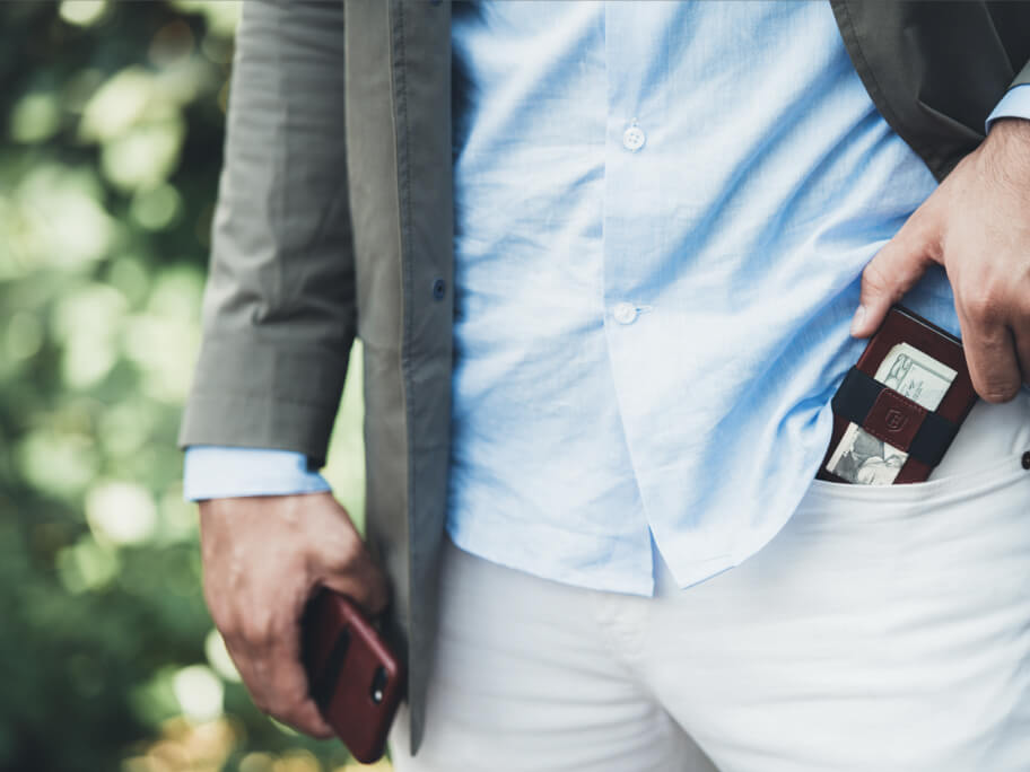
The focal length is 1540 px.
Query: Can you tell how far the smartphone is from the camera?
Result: 921 millimeters
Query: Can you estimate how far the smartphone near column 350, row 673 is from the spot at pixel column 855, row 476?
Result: 329 millimeters
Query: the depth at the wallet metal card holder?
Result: 785 millimeters
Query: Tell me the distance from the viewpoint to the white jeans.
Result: 802 millimeters
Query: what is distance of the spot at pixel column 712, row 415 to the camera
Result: 810 millimeters
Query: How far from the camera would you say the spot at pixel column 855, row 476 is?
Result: 798 millimeters
